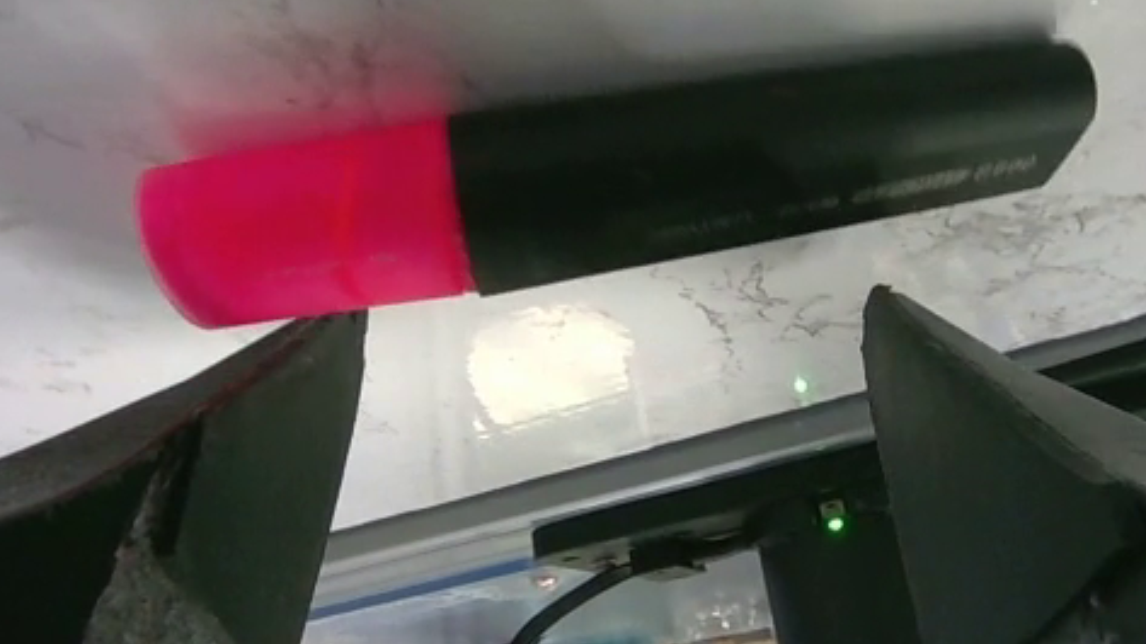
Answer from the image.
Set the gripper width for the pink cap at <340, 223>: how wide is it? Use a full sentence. A grasp on the pink cap at <340, 223> requires a jaw opening of about 20 millimetres.
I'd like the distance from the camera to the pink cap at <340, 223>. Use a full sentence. In this image, the depth of the pink cap at <340, 223> is roughly 103 millimetres.
